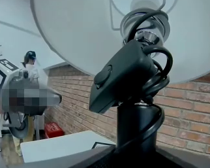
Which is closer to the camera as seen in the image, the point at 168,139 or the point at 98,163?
the point at 98,163

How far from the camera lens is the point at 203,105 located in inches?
13.54

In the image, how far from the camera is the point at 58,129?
1301 millimetres

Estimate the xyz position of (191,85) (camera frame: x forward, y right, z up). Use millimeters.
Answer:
(413, 475, 4)

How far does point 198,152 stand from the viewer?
0.30 metres

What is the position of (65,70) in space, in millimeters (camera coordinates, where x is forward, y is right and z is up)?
(1531, -598, 208)

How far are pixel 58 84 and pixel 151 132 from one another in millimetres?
1758

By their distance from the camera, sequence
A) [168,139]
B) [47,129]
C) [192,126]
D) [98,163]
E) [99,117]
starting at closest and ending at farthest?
[98,163]
[192,126]
[168,139]
[99,117]
[47,129]

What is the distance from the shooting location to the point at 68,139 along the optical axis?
2.275ft

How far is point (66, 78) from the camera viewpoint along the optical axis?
4.742ft

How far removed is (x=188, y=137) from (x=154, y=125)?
0.56 m

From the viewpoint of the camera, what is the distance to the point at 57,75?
174.0 centimetres

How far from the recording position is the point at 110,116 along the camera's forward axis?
2.561 ft

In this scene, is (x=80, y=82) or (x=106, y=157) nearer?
(x=106, y=157)

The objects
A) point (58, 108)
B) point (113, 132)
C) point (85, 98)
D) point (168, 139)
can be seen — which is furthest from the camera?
point (58, 108)

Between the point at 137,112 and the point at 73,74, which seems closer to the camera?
the point at 137,112

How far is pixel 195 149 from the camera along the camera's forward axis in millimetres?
316

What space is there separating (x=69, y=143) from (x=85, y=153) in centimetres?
70.3

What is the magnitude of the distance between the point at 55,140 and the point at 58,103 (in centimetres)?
58.7

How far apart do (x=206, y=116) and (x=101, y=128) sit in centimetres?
79.4

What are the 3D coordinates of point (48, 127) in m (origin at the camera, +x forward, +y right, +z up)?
(1.340, -0.854, -0.585)

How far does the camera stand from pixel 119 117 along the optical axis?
0.09 meters

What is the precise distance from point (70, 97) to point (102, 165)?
1293mm
